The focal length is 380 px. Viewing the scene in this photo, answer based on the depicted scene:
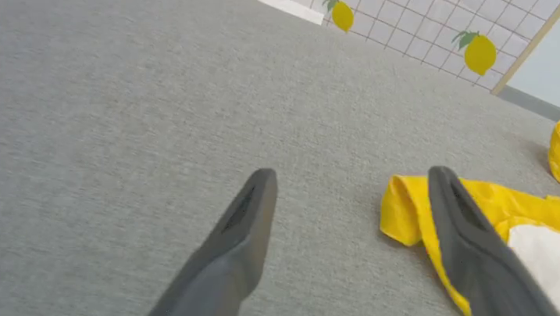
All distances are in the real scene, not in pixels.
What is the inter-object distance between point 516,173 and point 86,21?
0.342 meters

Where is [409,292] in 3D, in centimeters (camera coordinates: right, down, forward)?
(6.8, 7.1, 19.5)

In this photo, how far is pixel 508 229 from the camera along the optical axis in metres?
0.198

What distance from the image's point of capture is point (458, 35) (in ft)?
2.646

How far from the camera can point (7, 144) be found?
0.666 feet

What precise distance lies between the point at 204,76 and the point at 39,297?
0.159 meters

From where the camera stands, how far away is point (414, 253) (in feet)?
0.693

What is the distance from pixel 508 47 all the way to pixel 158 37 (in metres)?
0.803

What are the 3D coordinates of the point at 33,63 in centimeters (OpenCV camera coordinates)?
(-14.3, -5.6, 24.2)

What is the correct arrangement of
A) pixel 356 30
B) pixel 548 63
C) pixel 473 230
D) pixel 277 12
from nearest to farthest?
pixel 473 230 < pixel 277 12 < pixel 356 30 < pixel 548 63

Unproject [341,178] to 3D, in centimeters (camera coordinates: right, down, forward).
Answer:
(3.9, 1.2, 23.5)

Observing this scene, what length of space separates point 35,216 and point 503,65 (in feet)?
3.049

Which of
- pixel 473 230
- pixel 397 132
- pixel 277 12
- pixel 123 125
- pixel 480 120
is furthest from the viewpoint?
pixel 277 12

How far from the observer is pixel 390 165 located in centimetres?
25.4

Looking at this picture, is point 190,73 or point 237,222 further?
point 190,73

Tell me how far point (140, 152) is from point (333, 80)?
0.160 meters

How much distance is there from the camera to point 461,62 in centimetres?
84.8

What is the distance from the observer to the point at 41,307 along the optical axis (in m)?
0.160

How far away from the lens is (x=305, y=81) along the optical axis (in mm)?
293

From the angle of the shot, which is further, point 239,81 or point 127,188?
point 239,81

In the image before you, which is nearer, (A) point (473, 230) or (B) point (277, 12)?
(A) point (473, 230)

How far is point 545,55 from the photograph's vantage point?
96.1 centimetres

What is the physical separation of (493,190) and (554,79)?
3.503 ft
